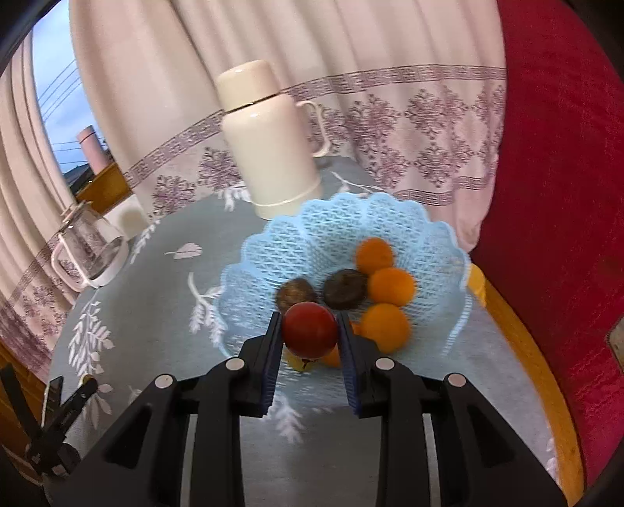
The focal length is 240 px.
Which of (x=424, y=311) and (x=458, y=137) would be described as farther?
(x=458, y=137)

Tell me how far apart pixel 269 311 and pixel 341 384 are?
0.100 meters

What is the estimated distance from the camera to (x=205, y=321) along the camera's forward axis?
0.843 ft

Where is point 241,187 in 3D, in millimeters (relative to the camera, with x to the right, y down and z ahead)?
(-148, -151, 493)

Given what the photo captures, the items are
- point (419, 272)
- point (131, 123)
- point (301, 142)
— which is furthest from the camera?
point (131, 123)

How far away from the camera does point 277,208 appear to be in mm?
361

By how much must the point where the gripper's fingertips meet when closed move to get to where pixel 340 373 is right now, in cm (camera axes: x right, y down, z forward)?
(2.4, 5.9, 5.0)

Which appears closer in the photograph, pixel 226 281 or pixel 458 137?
pixel 226 281

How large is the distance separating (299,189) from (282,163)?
48 mm

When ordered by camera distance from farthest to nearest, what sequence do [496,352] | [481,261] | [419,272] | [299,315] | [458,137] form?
[481,261], [458,137], [419,272], [496,352], [299,315]

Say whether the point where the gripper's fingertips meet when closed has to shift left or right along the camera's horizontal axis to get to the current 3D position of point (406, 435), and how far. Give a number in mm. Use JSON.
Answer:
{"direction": "right", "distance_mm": 24}

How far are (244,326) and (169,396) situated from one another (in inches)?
5.66

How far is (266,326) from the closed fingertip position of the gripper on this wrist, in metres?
0.101

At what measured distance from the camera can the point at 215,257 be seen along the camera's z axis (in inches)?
13.41

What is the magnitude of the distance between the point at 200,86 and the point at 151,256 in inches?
15.41

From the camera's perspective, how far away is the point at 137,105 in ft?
1.240

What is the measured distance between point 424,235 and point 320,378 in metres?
0.159

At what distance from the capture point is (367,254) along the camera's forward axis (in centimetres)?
21.7

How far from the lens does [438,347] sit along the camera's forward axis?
125 millimetres

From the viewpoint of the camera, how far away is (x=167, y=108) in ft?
1.363

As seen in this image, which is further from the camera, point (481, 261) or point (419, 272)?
point (481, 261)

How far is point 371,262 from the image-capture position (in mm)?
214

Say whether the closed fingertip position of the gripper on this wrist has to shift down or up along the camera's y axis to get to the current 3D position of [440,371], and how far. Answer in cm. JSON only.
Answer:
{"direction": "down", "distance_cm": 5.0}

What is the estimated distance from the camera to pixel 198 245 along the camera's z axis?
1.254ft

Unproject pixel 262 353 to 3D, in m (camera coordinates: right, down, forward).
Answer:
(-0.018, 0.038, 0.087)

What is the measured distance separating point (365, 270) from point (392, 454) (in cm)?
18.3

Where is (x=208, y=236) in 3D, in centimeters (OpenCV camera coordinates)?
(-17.7, -3.7, 39.4)
